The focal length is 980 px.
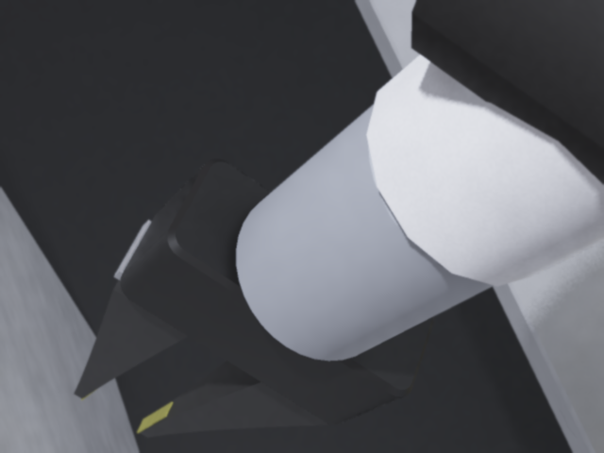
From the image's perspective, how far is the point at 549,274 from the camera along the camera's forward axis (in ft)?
1.874

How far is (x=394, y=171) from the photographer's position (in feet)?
0.681

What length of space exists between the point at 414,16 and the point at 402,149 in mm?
39

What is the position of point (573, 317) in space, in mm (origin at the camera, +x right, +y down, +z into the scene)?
(156, 52, 562)

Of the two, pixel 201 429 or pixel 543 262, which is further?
pixel 201 429

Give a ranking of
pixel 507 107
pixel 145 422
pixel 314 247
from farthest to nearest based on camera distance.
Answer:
pixel 145 422 > pixel 314 247 > pixel 507 107

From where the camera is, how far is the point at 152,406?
4.574ft

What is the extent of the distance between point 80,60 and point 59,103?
0.083 meters

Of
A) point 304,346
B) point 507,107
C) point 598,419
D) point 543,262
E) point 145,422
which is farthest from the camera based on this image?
point 598,419

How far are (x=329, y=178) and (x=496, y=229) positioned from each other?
0.049m

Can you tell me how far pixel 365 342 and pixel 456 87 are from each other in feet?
0.298

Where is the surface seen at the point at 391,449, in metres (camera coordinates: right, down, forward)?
(0.126, 0.316, 1.383)

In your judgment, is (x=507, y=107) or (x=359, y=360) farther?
(x=359, y=360)

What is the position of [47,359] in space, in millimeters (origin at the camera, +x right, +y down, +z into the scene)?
(-198, 103, 761)

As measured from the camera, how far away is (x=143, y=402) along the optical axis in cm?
139.6

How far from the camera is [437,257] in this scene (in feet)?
0.695

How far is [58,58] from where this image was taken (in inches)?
62.84

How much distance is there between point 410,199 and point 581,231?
36mm

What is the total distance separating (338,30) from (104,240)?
1.718 feet

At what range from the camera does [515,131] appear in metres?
0.181

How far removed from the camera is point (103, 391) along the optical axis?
1.146 metres

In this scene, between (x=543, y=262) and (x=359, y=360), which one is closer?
(x=543, y=262)

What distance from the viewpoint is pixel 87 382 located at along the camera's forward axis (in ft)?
1.291
